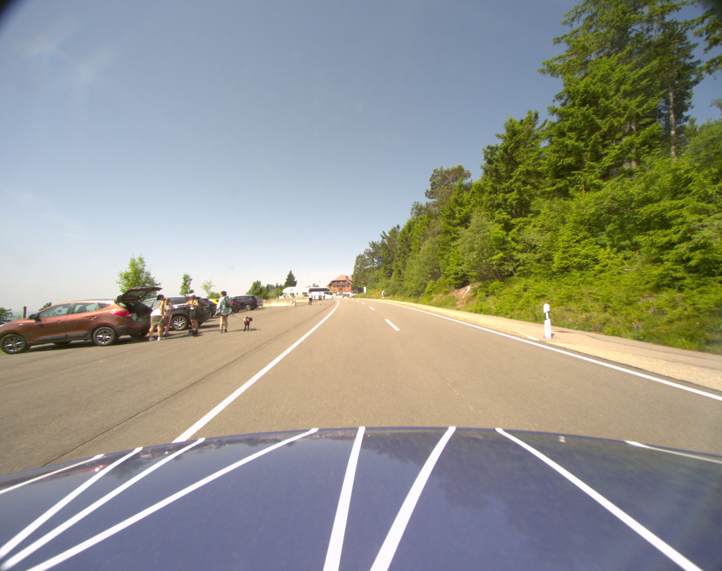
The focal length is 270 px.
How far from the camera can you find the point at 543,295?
532 inches

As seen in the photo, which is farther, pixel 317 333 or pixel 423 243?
pixel 423 243

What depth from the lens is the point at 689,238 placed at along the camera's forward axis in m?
7.09

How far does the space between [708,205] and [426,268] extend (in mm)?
25861

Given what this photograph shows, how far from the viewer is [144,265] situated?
20059 mm

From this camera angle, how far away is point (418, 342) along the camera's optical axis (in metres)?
8.42

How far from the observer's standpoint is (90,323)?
9056mm

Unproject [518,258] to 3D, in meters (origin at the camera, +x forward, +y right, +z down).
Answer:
(17.25, 10.23, -1.73)

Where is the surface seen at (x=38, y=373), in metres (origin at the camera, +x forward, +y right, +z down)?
(6.55, -7.91, 2.16)

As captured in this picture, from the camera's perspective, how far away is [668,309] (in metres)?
7.96

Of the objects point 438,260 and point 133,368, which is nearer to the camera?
point 133,368

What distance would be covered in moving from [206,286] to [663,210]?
128 ft

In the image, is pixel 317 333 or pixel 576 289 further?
pixel 576 289

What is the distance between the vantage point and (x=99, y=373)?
6.15m

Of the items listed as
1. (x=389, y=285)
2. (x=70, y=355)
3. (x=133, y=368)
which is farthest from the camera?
(x=389, y=285)

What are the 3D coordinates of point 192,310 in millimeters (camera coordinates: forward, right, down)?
(11378, -7147, 1065)

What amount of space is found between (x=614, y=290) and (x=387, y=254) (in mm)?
63531

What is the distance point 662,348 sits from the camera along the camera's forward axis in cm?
719

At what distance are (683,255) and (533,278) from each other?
23.6 feet

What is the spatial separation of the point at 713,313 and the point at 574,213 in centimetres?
993

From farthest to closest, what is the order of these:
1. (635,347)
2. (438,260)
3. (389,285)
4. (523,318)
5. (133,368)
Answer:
(389,285)
(438,260)
(523,318)
(635,347)
(133,368)

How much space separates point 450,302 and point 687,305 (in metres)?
16.7

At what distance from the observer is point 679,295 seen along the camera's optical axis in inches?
331
